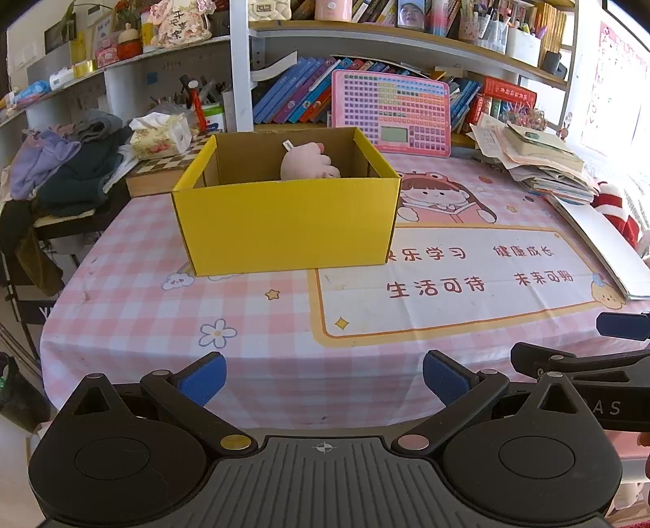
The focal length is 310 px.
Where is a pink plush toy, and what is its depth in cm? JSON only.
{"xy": [310, 163], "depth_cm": 42.1}
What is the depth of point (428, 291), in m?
0.347
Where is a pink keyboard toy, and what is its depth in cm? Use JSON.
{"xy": [392, 114], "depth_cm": 66.8}
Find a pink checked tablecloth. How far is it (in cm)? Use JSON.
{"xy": [134, 297], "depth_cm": 32.5}
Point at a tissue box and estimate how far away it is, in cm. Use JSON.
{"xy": [161, 136], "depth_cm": 50.4}
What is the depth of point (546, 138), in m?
0.583
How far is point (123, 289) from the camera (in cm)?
33.3
